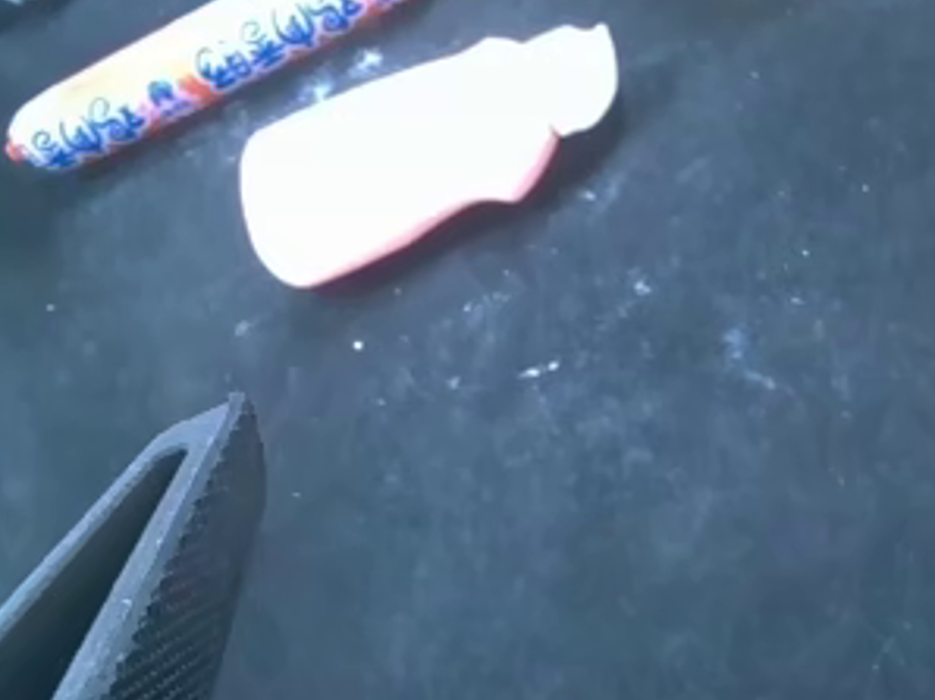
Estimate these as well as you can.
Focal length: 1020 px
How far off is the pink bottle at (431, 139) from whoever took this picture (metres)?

0.295 metres.

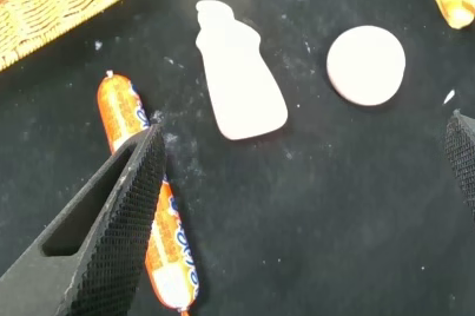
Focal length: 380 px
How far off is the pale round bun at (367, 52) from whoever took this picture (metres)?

0.322 metres.

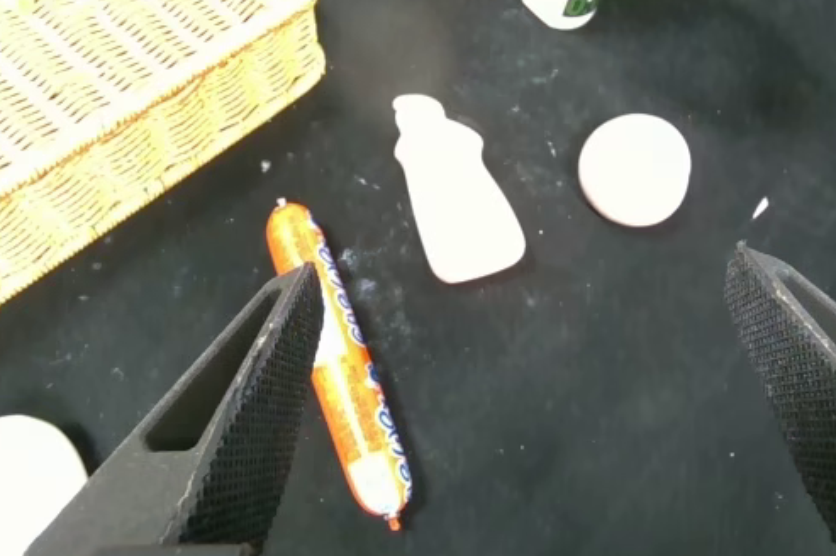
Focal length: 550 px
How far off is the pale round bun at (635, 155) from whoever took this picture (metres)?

0.327 metres.

